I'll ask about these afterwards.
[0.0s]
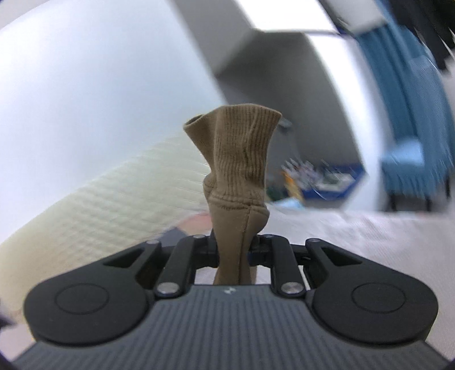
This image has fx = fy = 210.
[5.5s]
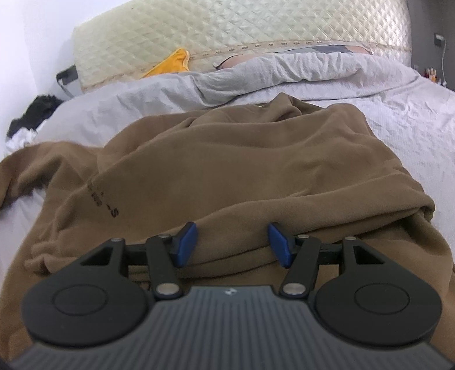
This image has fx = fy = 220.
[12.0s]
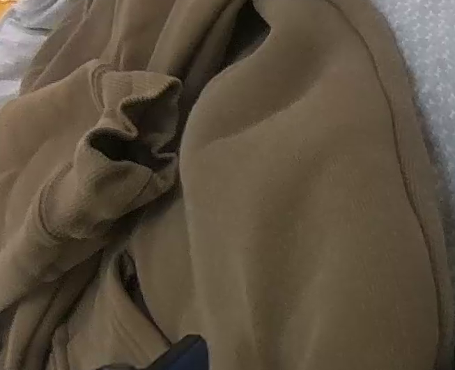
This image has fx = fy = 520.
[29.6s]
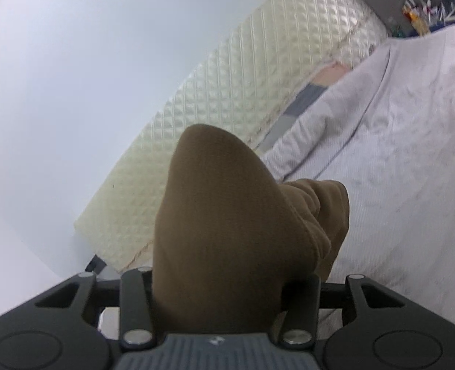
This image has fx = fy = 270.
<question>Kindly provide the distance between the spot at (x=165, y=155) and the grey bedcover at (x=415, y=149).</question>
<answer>approx. 38.7 in</answer>
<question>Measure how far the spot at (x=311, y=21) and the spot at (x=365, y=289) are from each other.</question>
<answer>approx. 48.1 in</answer>
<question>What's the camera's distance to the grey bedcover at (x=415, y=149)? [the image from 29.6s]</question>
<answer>approx. 17.2 in</answer>
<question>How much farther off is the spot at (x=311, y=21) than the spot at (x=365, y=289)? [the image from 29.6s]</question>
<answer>approx. 35.8 in</answer>
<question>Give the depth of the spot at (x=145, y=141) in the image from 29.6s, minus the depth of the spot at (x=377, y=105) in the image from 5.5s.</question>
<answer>27.6 in</answer>
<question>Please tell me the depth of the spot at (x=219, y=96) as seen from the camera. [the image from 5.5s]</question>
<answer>approx. 21.8 in</answer>
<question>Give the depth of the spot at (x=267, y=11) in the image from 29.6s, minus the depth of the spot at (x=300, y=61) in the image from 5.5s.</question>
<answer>19.3 in</answer>
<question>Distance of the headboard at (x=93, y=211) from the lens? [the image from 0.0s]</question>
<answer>approx. 32.8 in</answer>
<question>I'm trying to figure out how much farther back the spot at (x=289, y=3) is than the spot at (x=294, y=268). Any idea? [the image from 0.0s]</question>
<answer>approx. 35.7 in</answer>
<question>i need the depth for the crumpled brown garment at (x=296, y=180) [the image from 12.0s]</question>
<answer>approx. 6.7 in</answer>
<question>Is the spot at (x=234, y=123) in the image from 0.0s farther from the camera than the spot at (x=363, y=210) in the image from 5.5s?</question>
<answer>nope</answer>
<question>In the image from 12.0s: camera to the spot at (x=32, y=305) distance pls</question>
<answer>approx. 13.0 in</answer>
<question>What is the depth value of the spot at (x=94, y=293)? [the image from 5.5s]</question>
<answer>approx. 1.9 in</answer>
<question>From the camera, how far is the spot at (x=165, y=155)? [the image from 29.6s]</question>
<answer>approx. 46.5 in</answer>
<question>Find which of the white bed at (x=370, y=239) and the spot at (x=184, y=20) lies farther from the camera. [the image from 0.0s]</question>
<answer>the spot at (x=184, y=20)</answer>
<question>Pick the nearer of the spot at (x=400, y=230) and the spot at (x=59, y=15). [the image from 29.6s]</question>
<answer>the spot at (x=400, y=230)</answer>
